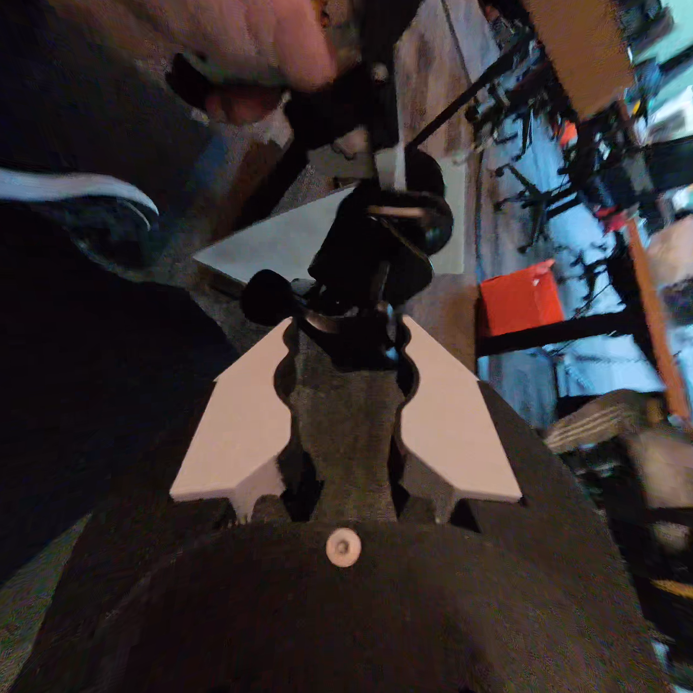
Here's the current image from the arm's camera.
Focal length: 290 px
- What's the distance to the spot at [544, 130] from the camera position, in m? Return JSON.
- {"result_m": 3.568}
- how far the red box at [519, 296] from the spot at [242, 188]
Measure in m. Return JSON.
- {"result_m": 1.347}
- I need to know which of the spot at [490, 443] and the red box at [519, 296] is farther from the camera. Return JSON.
- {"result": "red box at [519, 296]"}
- Compute the depth of the spot at [260, 443] in camera coordinates. Measure in m. Return JSON.
- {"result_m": 0.072}
- Checking: how far is the spot at [242, 188] from my camera right now, in m? Return JSON.
- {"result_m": 0.857}
- Work out which of the spot at [478, 446] and the spot at [18, 528] is closer to the camera. Return JSON.
- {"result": "spot at [478, 446]"}
